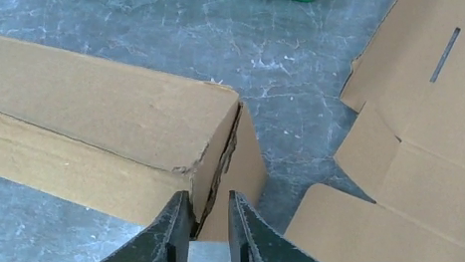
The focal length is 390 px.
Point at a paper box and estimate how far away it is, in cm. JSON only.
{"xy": [101, 133], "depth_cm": 15.6}
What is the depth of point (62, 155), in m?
0.162
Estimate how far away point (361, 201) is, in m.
0.310
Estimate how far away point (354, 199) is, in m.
0.308
